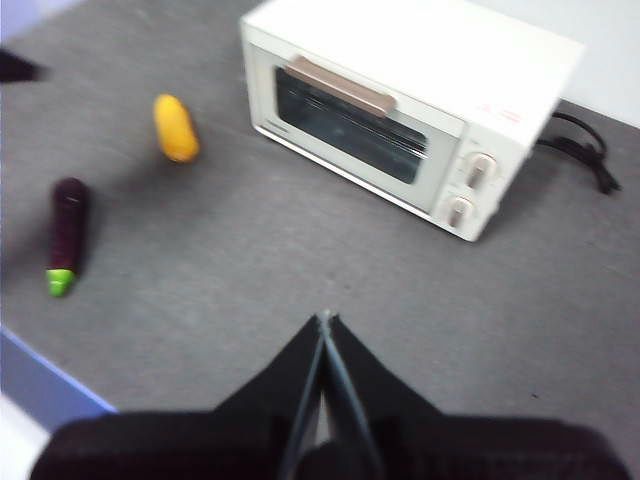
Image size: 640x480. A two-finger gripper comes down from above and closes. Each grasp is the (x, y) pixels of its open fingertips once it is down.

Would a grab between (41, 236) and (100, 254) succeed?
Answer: Yes

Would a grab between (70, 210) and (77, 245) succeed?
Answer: No

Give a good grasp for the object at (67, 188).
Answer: [[42, 228], [101, 233]]

